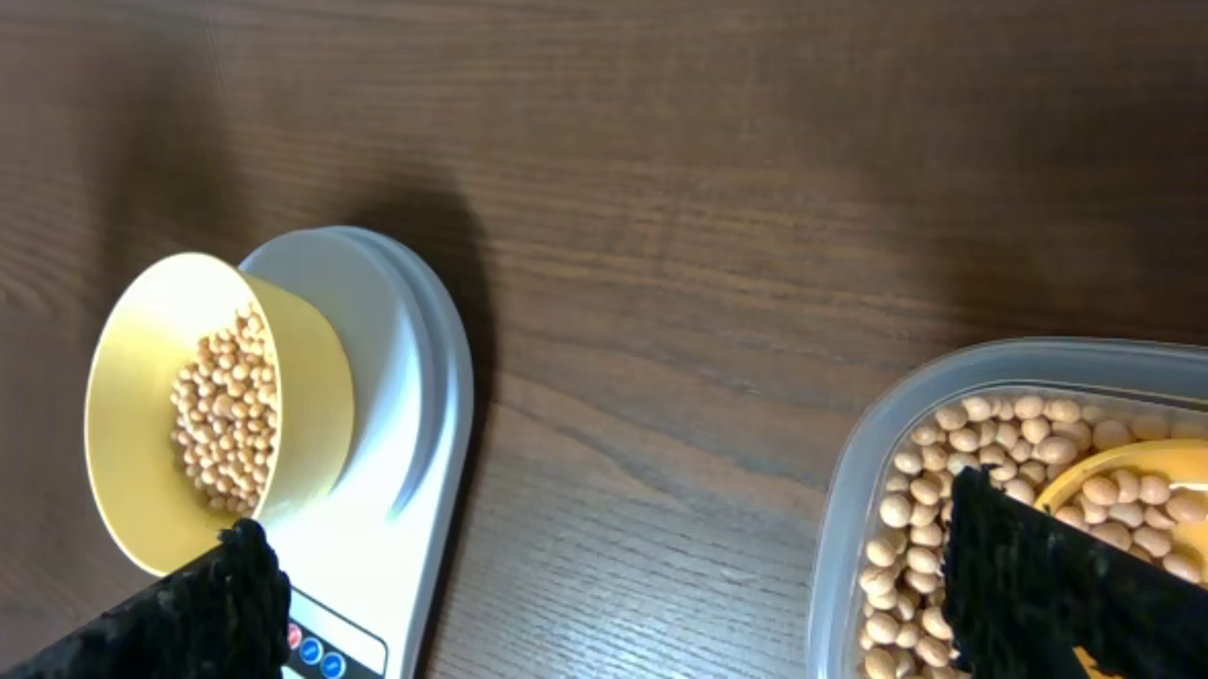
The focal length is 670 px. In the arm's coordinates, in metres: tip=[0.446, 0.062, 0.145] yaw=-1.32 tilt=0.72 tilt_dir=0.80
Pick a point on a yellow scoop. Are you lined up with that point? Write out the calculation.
Yellow scoop: at (1204, 466)
Spot straight below the gripper: (772, 496)
Offset right in the image ≈ 0.098 m
Offset up in the image ≈ 0.014 m
Image right, in the arm's axes = (cos(yaw), sin(yaw)) = (cos(-1.32), sin(-1.32)) = (0.248, -0.969)
Image up, in the arm's axes = (-sin(yaw), cos(yaw)) = (0.969, 0.248)
Move = offset right * image right + offset up * image up = 0.098 * (0.248, -0.969) + 0.014 * (0.969, 0.248) = (0.038, -0.091) m
New position = tip + move = (0.446, 0.062) + (0.038, -0.091) = (0.484, -0.029) m
Length of the move = sqrt(0.038^2 + (-0.091)^2) = 0.099 m
Lined up (within 0.02 m)? 0.099 >= 0.02, so no
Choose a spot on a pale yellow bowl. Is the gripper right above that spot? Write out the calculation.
Pale yellow bowl: at (179, 302)
Spot straight below the gripper: (772, 496)
Offset right in the image ≈ -0.221 m
Offset up in the image ≈ 0.073 m
Image right, in the arm's axes = (cos(yaw), sin(yaw)) = (cos(-1.32), sin(-1.32)) = (0.248, -0.969)
Image up, in the arm's axes = (-sin(yaw), cos(yaw)) = (0.969, 0.248)
Move = offset right * image right + offset up * image up = -0.221 * (0.248, -0.969) + 0.073 * (0.969, 0.248) = (0.016, 0.232) m
New position = tip + move = (0.446, 0.062) + (0.016, 0.232) = (0.462, 0.294) m
Length of the move = sqrt(0.016^2 + 0.232^2) = 0.233 m
Lined up (within 0.02 m)? 0.233 >= 0.02, so no
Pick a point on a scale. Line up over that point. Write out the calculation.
Scale: at (361, 544)
Spot straight below the gripper: (772, 496)
Offset right in the image ≈ -0.165 m
Offset up in the image ≈ -0.025 m
Image right, in the arm's axes = (cos(yaw), sin(yaw)) = (cos(-1.32), sin(-1.32)) = (0.248, -0.969)
Image up, in the arm's axes = (-sin(yaw), cos(yaw)) = (0.969, 0.248)
Move = offset right * image right + offset up * image up = -0.165 * (0.248, -0.969) + (-0.025) * (0.969, 0.248) = (-0.065, 0.154) m
New position = tip + move = (0.446, 0.062) + (-0.065, 0.154) = (0.381, 0.216) m
Length of the move = sqrt((-0.065)^2 + 0.154^2) = 0.167 m
Lined up before the move (within 0.02 m)? 0.167 >= 0.02, so no
